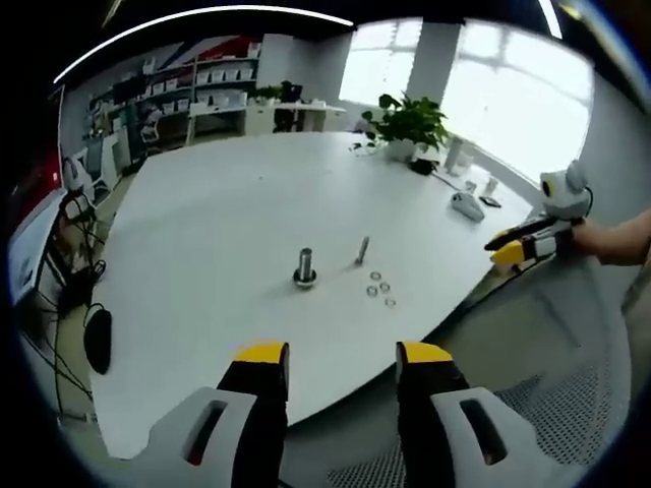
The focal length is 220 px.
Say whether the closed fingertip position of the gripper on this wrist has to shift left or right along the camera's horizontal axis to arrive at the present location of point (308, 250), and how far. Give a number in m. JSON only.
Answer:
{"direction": "left", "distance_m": 0.041}

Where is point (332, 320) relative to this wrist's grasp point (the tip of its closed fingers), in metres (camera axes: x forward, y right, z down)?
(0.175, -0.008, 0.055)

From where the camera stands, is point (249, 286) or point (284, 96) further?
point (284, 96)

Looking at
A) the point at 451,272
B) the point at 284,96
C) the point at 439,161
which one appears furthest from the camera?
the point at 284,96

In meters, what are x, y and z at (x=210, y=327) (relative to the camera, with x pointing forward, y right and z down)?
(0.248, -0.182, 0.113)

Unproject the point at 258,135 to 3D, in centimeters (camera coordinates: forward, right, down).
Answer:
(102.9, -45.1, -62.8)

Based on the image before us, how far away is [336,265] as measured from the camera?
15.09 inches

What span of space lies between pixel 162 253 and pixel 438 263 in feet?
1.907

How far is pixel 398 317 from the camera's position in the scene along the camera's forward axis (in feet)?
1.046

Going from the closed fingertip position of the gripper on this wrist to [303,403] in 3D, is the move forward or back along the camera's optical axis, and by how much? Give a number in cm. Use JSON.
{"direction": "forward", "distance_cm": 7.9}

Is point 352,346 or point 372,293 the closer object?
point 352,346

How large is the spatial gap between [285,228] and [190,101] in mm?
5294

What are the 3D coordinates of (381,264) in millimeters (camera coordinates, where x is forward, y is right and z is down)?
(405, 81, 32)

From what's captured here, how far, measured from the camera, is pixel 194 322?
24.6cm

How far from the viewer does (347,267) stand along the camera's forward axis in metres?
0.384

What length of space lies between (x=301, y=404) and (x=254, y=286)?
192 millimetres

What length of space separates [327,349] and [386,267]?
196 mm

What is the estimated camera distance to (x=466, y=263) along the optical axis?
45.5 centimetres

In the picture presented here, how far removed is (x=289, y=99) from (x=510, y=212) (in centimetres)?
368.4

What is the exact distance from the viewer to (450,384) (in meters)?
0.061

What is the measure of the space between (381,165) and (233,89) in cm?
496.4

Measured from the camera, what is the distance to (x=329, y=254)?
0.401m

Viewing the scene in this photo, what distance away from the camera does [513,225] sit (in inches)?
28.98

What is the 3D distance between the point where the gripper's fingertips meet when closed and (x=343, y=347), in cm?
16.8

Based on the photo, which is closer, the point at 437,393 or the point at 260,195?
the point at 437,393

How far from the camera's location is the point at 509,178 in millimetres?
1720

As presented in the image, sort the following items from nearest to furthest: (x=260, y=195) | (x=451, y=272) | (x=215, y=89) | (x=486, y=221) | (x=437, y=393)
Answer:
(x=437, y=393), (x=451, y=272), (x=260, y=195), (x=486, y=221), (x=215, y=89)
